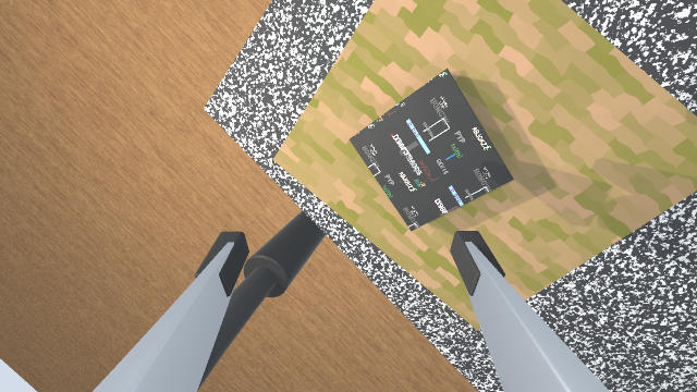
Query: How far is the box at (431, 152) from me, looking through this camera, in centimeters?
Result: about 32.3 centimeters
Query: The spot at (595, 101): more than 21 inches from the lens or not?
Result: no
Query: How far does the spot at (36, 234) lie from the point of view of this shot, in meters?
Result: about 1.944 meters
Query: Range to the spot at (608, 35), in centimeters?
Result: about 29.2 centimeters
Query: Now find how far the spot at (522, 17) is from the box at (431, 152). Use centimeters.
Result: about 17.7 centimeters
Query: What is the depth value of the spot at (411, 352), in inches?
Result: about 56.8 inches
